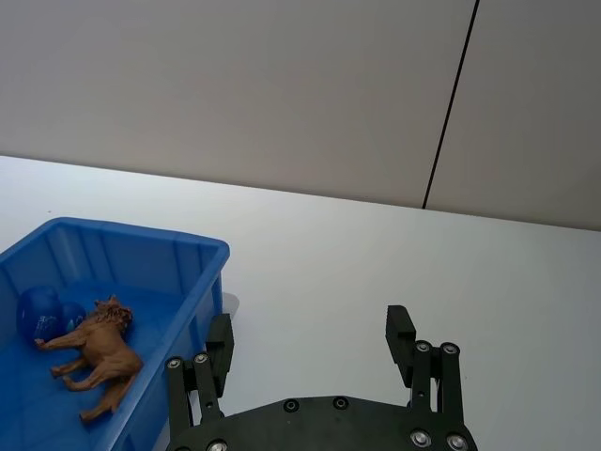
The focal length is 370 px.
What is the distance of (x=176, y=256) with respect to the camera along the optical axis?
344 mm

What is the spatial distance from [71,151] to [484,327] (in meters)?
0.652

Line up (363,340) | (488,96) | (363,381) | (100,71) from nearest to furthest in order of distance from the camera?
(363,381) → (363,340) → (488,96) → (100,71)

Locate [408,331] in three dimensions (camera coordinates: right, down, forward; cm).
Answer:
(4.6, 4.4, 15.4)

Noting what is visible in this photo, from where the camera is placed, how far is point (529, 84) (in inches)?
18.04

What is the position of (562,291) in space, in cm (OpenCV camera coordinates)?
(30.3, 7.6, 42.2)

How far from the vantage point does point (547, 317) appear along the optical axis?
390 mm

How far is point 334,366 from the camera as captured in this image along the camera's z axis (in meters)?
0.326

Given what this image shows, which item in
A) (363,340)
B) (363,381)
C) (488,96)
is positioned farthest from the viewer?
(488,96)

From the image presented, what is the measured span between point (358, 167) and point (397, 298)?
0.229 metres

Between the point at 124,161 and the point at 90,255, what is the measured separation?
0.945 ft

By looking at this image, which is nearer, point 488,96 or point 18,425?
point 18,425

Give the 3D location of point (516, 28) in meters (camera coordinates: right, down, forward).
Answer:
(0.255, -0.232, 0.430)

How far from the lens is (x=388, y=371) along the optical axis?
32.4 cm

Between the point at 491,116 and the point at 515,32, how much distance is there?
9.9 cm

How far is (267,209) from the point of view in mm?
522

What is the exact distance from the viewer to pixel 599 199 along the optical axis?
20.42 inches

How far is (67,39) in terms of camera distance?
514 millimetres

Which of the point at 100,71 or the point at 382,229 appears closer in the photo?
the point at 382,229

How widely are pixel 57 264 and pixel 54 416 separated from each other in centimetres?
14.6

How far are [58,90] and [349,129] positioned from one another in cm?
44.3

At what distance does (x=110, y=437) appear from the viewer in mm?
190

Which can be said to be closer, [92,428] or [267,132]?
[92,428]
